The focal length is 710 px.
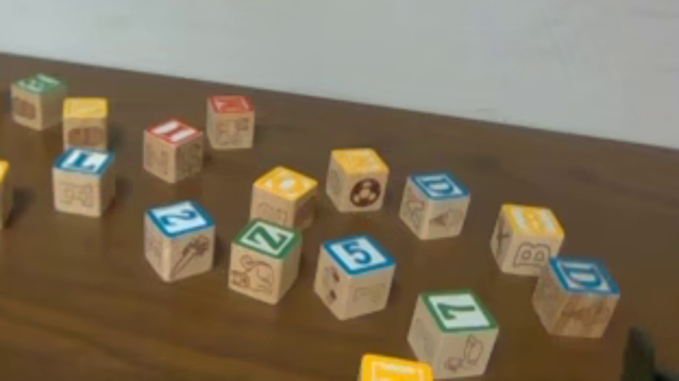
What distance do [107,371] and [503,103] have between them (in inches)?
16.67

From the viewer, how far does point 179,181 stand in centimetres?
46.9

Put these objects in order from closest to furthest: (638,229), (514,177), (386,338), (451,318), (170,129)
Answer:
1. (451,318)
2. (386,338)
3. (170,129)
4. (638,229)
5. (514,177)

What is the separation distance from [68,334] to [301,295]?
0.125 meters

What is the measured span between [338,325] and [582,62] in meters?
0.350

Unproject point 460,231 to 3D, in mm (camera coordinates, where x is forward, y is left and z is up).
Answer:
(470, -76, -27)

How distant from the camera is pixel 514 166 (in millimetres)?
563

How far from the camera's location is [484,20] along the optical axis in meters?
0.590

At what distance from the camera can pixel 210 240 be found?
38.1 centimetres

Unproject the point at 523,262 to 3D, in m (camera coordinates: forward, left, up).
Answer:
(0.435, -0.107, -0.042)

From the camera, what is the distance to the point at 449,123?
61.6 cm

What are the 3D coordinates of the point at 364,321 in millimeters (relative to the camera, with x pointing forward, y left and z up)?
(379, -12, -69)

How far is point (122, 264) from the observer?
38.5 centimetres

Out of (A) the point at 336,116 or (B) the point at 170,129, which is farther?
(A) the point at 336,116

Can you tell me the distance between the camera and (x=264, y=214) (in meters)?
0.429

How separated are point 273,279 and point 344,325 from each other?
44mm

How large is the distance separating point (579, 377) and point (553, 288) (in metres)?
0.048

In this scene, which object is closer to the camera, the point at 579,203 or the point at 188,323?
the point at 188,323

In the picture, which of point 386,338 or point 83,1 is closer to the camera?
point 386,338

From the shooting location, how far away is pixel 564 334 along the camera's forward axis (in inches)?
15.55

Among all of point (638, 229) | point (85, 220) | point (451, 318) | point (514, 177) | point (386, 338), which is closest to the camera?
point (451, 318)

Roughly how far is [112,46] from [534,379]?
448mm

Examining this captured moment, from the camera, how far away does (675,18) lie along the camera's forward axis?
584 millimetres
